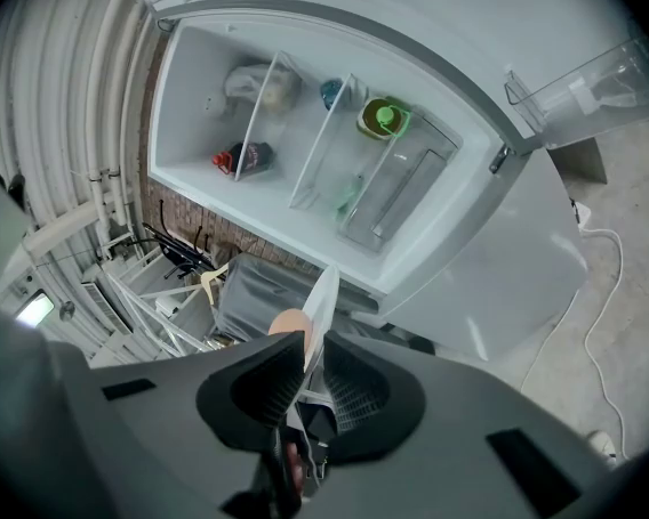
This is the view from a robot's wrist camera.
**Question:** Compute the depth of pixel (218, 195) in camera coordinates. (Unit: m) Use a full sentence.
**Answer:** Along the camera's viewing axis, pixel (218, 195) is 0.403 m out.

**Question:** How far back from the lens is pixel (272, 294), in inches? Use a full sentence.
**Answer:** Pixel (272, 294) has a depth from the camera of 26.4 in.

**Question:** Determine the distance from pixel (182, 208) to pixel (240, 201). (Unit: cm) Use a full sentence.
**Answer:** distance from pixel (182, 208) to pixel (240, 201) is roughly 117.6 cm

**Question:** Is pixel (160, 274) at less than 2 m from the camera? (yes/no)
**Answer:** Yes

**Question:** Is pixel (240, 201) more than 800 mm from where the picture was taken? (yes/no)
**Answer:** No

